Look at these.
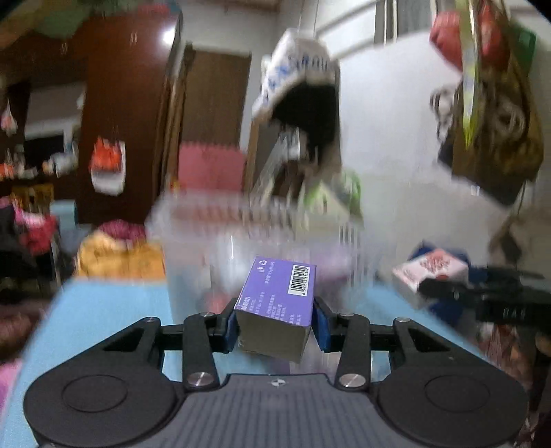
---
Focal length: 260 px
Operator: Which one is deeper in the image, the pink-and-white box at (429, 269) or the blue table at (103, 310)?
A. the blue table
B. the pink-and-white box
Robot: A
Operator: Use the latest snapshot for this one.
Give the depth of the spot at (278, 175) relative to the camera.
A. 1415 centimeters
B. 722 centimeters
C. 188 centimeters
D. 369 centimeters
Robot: C
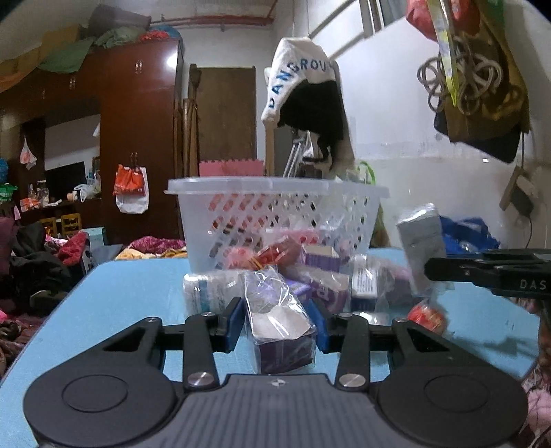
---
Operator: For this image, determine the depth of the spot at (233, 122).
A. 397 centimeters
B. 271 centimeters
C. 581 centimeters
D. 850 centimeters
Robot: B
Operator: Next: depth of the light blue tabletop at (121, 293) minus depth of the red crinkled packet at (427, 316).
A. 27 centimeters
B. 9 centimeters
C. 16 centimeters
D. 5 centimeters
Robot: B
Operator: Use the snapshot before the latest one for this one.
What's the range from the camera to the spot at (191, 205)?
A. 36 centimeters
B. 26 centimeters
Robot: A
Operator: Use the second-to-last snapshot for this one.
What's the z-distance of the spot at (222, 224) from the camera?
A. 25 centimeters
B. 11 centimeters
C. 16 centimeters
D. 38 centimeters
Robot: D
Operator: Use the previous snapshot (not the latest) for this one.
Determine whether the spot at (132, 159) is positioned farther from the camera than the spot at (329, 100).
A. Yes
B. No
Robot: A
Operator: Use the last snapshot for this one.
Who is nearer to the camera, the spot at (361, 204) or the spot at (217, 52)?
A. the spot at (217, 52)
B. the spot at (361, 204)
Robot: B
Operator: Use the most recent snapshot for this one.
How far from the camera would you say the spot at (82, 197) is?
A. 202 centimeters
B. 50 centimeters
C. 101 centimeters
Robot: A
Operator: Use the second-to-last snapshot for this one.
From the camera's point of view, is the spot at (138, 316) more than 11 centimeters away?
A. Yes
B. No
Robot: A
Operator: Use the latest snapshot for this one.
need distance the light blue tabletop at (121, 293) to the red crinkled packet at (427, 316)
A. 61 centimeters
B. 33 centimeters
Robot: B
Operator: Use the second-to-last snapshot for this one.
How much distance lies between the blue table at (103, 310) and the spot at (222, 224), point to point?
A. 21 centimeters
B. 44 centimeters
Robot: A
